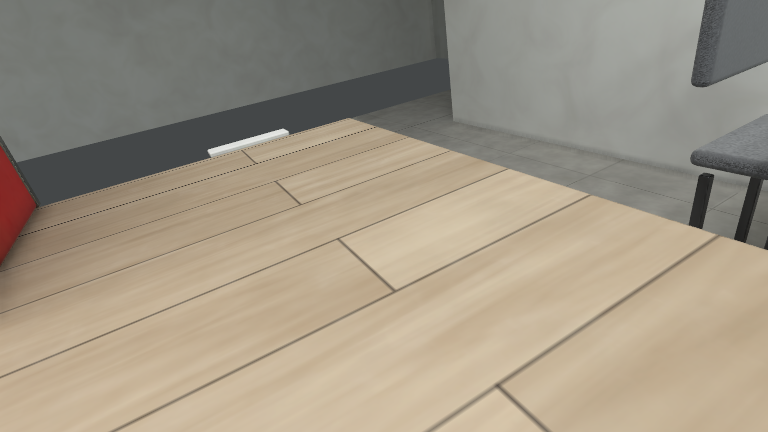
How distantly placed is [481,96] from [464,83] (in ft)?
0.709

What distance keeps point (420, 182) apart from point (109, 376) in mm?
449

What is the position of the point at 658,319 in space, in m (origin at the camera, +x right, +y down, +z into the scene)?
(0.216, 0.081, 0.322)

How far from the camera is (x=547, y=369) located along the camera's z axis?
0.297 meters

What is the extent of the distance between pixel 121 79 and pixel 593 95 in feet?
18.289

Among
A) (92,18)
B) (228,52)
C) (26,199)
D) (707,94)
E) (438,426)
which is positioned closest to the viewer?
(438,426)

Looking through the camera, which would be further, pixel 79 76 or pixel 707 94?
pixel 79 76

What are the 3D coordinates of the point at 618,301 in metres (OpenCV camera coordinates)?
(0.198, 0.072, 0.346)

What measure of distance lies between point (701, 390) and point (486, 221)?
26.9 centimetres

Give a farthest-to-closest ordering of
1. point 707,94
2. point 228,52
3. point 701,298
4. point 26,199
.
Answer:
point 228,52, point 707,94, point 26,199, point 701,298

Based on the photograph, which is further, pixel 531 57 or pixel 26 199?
pixel 531 57

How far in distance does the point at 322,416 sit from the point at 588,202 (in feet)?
1.291

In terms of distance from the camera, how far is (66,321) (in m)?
0.448

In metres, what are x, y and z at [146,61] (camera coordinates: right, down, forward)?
(-3.122, -2.031, 5.388)

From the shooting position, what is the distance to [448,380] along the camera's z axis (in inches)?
11.88

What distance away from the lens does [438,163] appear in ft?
2.279

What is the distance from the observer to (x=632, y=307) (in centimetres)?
33.7

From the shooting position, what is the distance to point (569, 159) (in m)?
2.520

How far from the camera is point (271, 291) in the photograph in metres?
0.438

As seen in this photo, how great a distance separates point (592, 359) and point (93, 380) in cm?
41.3

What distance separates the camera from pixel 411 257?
0.454 metres

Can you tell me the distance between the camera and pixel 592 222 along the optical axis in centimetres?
45.9

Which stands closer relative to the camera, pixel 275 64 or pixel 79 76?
pixel 79 76
